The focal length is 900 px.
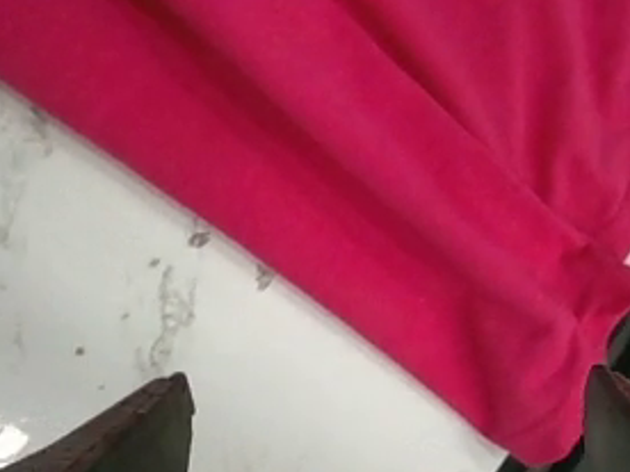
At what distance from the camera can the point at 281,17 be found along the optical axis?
236 mm

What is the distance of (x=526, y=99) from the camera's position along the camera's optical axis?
30.2 centimetres

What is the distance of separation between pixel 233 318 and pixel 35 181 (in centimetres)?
7.0

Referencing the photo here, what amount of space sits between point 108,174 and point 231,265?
4.5cm

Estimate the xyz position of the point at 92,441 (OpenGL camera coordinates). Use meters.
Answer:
(-0.027, -0.025, -0.112)

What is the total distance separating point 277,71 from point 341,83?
0.074 ft

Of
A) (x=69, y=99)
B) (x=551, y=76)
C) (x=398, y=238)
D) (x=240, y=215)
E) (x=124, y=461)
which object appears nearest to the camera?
(x=124, y=461)

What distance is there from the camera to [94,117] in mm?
226

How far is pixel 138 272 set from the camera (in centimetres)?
24.8

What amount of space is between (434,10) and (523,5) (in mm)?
41

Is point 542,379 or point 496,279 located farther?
point 542,379

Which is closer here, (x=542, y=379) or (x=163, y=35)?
(x=163, y=35)

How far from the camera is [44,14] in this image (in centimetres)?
20.9

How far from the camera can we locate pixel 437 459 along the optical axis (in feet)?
1.06

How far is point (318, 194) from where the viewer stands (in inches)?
10.48

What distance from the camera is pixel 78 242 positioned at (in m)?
0.24

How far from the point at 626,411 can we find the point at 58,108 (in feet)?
0.51

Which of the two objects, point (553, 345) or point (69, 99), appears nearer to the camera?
point (69, 99)

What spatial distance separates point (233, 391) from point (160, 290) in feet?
0.14

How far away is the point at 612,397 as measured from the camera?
12.6 centimetres

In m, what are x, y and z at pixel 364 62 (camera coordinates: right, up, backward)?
(0.014, 0.049, -0.256)

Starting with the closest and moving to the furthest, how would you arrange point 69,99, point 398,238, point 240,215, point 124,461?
point 124,461 < point 69,99 < point 240,215 < point 398,238

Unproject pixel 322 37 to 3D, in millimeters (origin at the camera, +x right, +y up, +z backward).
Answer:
(3, 53, -246)
